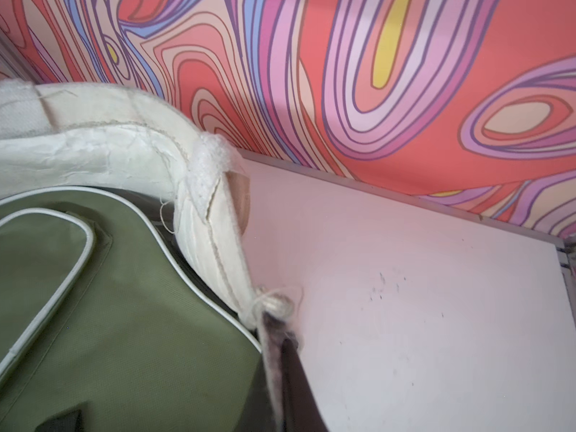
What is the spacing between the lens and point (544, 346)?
391 mm

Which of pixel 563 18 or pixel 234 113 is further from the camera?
pixel 234 113

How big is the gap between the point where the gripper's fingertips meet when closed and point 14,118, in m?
0.242

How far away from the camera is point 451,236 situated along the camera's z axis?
18.40 inches

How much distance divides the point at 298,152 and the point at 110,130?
377mm

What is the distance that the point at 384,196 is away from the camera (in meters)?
0.504

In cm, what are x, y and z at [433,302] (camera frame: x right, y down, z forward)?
(23.9, 13.3, 41.0)

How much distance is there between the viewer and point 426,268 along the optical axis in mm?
435

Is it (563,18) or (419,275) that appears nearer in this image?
(563,18)

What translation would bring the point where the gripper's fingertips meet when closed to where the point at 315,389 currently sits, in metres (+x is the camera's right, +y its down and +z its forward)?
(0.042, 0.177, 0.248)

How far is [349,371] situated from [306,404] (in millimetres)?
346

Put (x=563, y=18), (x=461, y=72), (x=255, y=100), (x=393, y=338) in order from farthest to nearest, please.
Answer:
1. (x=255, y=100)
2. (x=393, y=338)
3. (x=461, y=72)
4. (x=563, y=18)

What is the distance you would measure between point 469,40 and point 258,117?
330mm

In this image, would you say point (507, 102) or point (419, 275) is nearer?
point (507, 102)

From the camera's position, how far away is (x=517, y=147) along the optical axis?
39.3cm

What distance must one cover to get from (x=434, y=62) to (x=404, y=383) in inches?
16.37

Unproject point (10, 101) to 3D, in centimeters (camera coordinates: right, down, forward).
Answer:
(-19.9, -7.7, 16.3)

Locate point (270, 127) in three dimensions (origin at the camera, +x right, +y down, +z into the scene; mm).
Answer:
(-38, -169, 492)

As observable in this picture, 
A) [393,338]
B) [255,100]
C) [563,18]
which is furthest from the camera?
[255,100]

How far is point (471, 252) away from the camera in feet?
1.493

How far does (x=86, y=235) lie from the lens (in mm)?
189

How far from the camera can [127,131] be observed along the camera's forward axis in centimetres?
19.1

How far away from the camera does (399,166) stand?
0.482 meters

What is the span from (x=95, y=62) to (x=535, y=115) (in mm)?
760

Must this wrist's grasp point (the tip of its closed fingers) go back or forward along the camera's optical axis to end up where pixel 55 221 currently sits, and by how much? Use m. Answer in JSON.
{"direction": "forward", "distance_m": 0.095}

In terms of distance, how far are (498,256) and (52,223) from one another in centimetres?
63.4

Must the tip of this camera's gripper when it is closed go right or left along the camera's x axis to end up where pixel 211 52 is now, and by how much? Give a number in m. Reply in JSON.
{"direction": "left", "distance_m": 0.125}
